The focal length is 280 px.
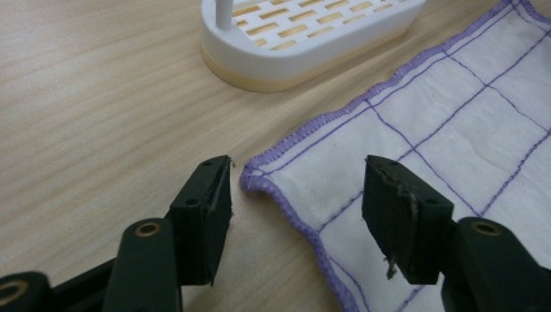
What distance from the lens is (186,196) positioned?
0.072 meters

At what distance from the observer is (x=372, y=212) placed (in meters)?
0.093

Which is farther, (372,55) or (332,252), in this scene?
(372,55)

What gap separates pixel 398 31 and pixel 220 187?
18.0 centimetres

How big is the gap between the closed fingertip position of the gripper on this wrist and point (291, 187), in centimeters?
1.4

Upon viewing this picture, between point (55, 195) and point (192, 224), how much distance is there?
0.251 feet

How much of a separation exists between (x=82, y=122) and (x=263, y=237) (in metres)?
0.095

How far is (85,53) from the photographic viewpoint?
145mm

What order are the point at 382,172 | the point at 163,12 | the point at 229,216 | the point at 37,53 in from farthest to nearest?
the point at 163,12 → the point at 37,53 → the point at 229,216 → the point at 382,172

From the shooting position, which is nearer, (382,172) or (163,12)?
(382,172)

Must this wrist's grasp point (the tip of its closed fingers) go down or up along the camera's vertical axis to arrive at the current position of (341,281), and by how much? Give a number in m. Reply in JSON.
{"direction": "down", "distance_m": 0.040}

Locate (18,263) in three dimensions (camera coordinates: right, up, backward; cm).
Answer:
(-8.7, -3.6, -9.5)

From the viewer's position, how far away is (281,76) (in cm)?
14.3

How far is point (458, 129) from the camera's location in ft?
0.538

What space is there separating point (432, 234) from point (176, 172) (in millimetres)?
97

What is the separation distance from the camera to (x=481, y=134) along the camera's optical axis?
0.165 m

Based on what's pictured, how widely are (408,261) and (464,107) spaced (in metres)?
0.145

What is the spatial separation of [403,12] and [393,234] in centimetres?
16.0

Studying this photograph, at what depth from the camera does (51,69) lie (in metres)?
0.136

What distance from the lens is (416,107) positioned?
16.7 centimetres

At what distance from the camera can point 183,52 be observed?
15.7 centimetres

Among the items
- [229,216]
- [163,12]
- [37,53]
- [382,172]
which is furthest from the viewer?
[163,12]

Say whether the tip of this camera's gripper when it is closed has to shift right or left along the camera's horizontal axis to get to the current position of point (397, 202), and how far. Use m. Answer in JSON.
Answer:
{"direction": "right", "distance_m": 0.024}

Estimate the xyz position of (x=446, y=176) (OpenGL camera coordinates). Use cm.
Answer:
(8.8, -1.0, -14.5)

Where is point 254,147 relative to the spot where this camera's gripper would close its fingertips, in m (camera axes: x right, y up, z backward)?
(-0.020, 0.012, -0.021)

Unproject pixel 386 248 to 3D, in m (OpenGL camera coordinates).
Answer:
(0.033, -0.028, -0.083)

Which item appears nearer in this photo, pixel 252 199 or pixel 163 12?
pixel 252 199
